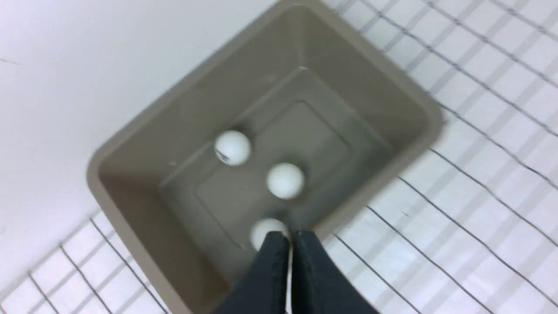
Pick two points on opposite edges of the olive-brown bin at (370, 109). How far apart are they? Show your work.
Physical size ≈ 30.9 cm
Edge pixels: (133, 257), (383, 55)
Size in the image = √((383 − 133)² + (257 − 55)²) = 321 px
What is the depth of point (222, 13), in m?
0.398
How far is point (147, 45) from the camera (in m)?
0.350
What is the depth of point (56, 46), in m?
0.294
